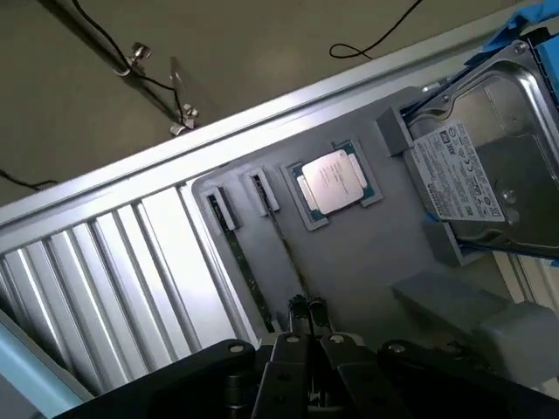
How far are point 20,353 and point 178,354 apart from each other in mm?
110

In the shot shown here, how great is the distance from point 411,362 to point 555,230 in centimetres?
11.1

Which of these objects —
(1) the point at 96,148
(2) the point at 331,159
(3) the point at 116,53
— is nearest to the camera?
(2) the point at 331,159

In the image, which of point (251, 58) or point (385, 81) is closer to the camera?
point (385, 81)

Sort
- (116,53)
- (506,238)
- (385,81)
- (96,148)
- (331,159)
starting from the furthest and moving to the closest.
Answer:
(96,148)
(116,53)
(385,81)
(331,159)
(506,238)

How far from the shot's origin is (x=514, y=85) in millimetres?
143

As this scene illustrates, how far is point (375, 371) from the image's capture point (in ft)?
0.285

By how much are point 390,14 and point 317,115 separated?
1.125m

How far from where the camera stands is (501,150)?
0.165 meters

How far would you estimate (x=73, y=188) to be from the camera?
280mm

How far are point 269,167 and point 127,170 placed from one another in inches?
4.61

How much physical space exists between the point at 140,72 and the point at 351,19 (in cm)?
93.9

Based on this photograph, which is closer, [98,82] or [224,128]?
[224,128]

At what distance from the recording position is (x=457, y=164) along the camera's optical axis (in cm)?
20.5

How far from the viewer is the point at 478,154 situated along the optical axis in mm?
183

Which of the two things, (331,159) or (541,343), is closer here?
(541,343)

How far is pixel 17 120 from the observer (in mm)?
1121

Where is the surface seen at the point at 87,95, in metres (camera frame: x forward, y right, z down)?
(1.128, -0.633, -0.391)

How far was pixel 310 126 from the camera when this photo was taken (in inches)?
11.21

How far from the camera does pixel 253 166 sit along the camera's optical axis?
0.909 feet

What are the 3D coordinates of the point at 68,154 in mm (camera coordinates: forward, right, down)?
(1121, -692, -196)

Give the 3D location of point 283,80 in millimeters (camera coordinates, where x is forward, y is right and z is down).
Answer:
(1149, 15, -445)

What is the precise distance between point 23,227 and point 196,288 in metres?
0.153
